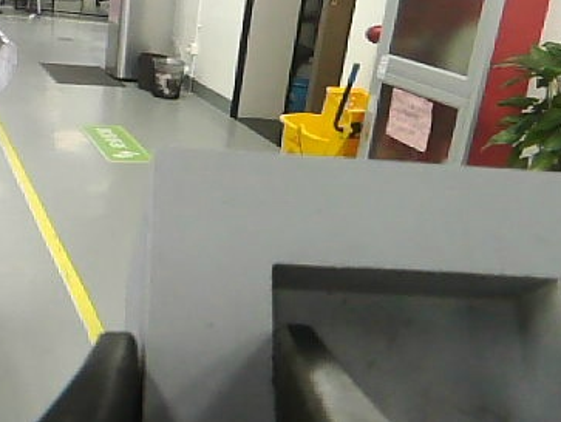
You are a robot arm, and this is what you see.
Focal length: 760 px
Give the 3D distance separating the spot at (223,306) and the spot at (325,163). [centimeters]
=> Approximately 3.2 cm.
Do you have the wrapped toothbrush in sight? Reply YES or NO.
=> NO
